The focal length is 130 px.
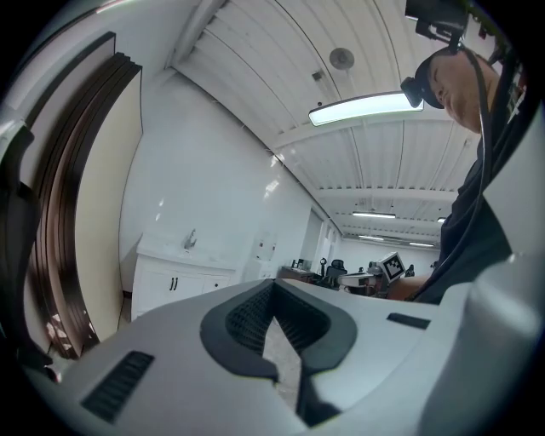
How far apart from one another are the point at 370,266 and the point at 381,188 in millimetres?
3170

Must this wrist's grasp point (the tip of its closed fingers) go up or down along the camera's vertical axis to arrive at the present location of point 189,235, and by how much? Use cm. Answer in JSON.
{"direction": "down", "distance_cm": 16.9}

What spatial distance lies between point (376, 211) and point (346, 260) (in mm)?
2985

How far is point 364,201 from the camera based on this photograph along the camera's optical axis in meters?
3.293

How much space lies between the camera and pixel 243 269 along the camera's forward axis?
2.081m

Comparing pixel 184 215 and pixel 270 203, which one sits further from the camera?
pixel 270 203

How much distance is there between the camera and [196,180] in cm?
145.1

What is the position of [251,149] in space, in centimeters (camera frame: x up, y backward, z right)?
(118.6, -205.1, -37.4)

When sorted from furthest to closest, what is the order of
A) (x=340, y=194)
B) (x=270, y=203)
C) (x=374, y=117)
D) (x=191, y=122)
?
(x=340, y=194)
(x=270, y=203)
(x=191, y=122)
(x=374, y=117)

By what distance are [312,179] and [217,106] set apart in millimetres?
2588

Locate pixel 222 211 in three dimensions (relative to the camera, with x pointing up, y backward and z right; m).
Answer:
(0.088, -1.763, -0.724)

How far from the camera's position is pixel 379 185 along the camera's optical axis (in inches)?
94.32

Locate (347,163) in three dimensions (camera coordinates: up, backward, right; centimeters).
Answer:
(106.8, -222.2, 147.7)

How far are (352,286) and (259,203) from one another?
2062 millimetres

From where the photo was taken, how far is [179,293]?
0.937m

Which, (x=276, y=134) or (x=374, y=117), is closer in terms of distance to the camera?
(x=374, y=117)

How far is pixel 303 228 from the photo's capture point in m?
3.541

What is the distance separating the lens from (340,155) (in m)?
2.089

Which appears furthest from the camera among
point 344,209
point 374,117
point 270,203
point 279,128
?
point 344,209

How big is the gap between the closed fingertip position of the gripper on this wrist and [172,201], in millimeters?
1660

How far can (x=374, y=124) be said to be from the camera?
4.104ft

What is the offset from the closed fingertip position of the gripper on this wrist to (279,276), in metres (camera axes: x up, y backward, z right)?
(-1.253, -2.590, 0.136)

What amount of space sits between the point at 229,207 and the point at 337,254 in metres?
5.810

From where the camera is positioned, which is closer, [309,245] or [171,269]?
[171,269]

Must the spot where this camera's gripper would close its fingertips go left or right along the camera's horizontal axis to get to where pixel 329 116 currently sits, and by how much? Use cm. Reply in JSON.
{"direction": "right", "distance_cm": 60.1}

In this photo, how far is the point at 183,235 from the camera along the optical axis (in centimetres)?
137.5

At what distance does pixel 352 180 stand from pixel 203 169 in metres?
2.991
